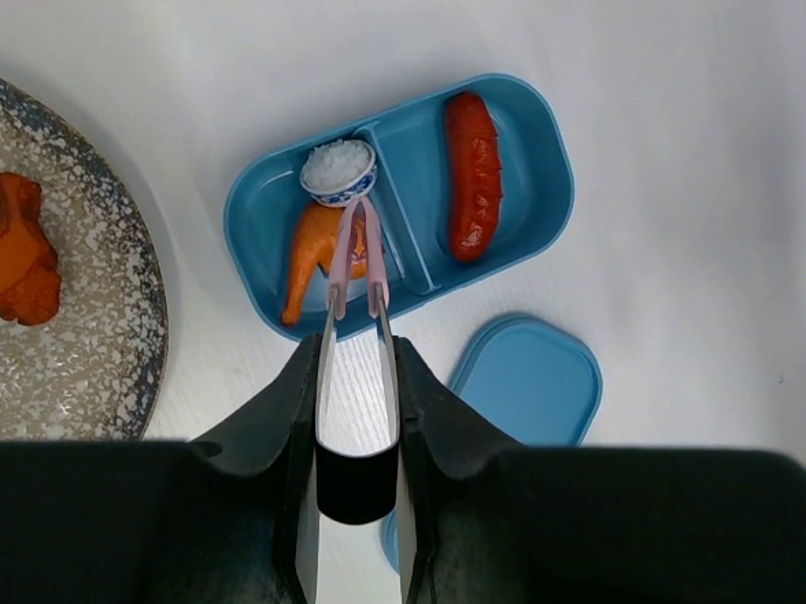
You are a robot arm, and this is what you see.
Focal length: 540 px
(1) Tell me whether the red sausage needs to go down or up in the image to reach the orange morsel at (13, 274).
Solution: down
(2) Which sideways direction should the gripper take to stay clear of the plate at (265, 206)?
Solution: right
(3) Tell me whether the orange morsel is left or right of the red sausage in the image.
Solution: left
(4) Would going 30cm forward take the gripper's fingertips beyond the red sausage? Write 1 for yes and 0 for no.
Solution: 1
